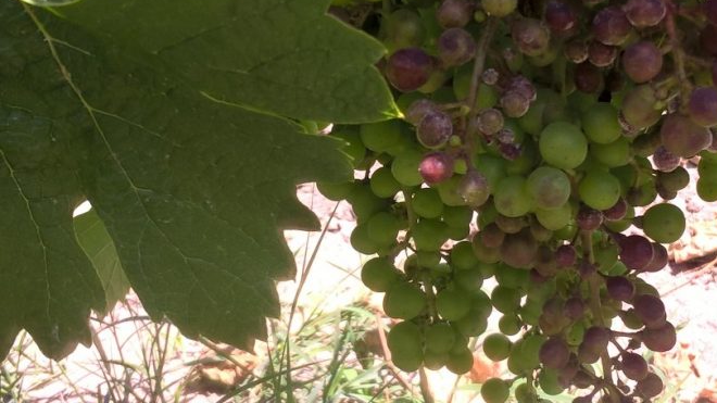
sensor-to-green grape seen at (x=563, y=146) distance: 37 cm
